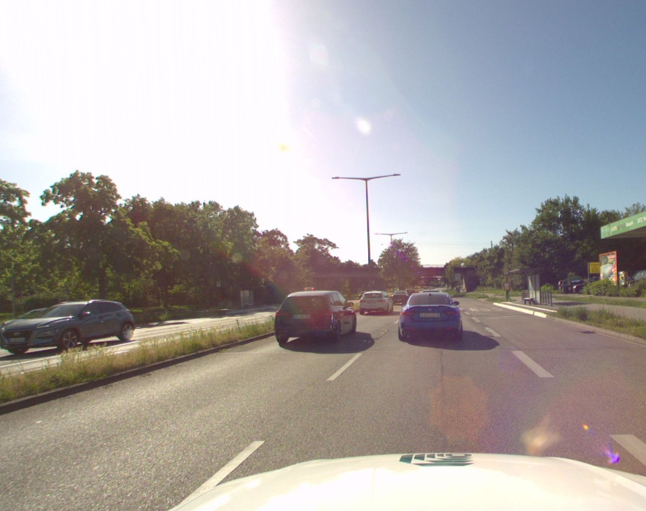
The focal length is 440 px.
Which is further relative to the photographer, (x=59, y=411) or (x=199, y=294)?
(x=199, y=294)

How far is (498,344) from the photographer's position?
10.8m

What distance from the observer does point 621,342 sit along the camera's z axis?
10.2 m

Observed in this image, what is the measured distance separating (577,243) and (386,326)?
1964 inches

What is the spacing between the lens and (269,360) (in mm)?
10299

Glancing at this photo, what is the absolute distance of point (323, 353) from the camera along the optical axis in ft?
35.5

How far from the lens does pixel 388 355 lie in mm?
10099

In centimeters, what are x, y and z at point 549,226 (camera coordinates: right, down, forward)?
(3156, -427, 5635)

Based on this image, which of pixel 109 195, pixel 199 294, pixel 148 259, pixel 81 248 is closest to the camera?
pixel 81 248

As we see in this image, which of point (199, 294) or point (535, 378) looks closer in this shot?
point (535, 378)

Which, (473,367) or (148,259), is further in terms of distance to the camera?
(148,259)

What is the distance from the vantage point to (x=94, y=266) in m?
37.1

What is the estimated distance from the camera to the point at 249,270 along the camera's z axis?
6090 cm

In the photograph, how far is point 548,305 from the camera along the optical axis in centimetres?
2625

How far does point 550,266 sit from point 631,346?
1971 inches

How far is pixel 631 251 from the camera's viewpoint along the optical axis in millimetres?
47192

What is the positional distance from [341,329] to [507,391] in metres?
9.72

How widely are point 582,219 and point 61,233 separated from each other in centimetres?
5849

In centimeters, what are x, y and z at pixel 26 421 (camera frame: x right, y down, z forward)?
(-350, 205, 633)

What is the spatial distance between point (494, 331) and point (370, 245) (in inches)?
1087

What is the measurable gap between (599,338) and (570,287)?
38.8 metres

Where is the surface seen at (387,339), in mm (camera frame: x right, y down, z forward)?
(2005, 2536, 13228)

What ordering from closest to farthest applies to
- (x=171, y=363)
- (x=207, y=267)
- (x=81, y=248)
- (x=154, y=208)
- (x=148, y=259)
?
(x=171, y=363)
(x=81, y=248)
(x=148, y=259)
(x=207, y=267)
(x=154, y=208)
